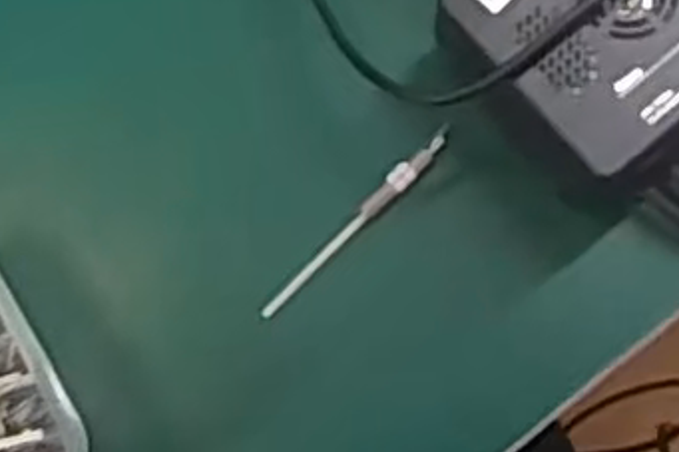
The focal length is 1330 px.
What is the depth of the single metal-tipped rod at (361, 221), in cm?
42.6
